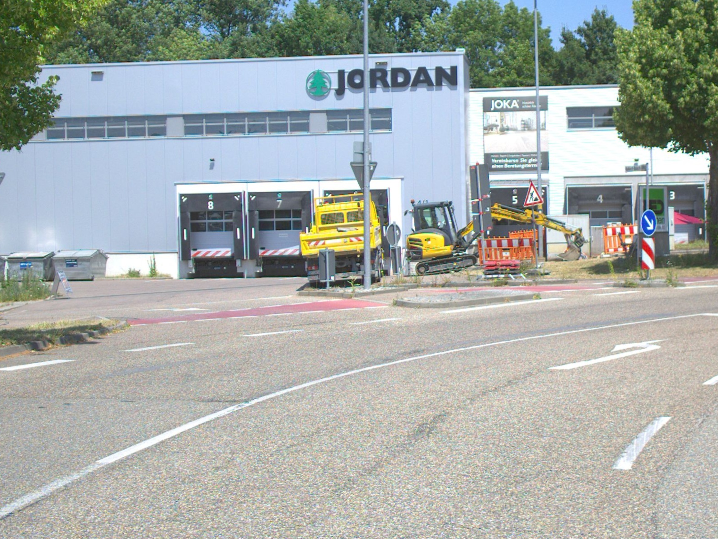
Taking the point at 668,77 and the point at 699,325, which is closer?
the point at 699,325

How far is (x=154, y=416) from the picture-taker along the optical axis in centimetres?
1311

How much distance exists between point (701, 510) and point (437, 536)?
1669mm

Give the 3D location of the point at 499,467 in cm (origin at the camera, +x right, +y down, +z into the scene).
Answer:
(93, 130, 1020)

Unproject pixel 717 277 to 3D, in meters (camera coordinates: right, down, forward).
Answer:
(8.87, 0.20, 38.27)

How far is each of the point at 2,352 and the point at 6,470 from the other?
28.6 ft

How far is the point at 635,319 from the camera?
82.8 feet

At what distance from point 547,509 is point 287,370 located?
29.2 feet

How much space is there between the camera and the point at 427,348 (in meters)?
20.1

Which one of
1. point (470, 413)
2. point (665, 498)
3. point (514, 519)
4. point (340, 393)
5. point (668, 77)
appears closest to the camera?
point (514, 519)

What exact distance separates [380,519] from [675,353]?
11.4 m

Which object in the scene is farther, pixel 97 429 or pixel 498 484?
pixel 97 429

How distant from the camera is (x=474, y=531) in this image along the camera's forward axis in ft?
25.8

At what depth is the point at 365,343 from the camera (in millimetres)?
20820

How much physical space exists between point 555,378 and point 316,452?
5780 mm

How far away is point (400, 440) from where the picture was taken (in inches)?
450

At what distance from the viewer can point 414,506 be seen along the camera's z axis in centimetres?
870

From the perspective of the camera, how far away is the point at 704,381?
15843 millimetres

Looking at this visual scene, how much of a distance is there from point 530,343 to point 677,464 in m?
10.8

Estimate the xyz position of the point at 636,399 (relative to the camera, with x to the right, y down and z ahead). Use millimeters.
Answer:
(2538, 1183, 14123)

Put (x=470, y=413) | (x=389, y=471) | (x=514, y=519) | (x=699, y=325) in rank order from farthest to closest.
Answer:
(x=699, y=325)
(x=470, y=413)
(x=389, y=471)
(x=514, y=519)

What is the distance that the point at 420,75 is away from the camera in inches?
3125

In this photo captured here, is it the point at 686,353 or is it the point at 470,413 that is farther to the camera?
the point at 686,353
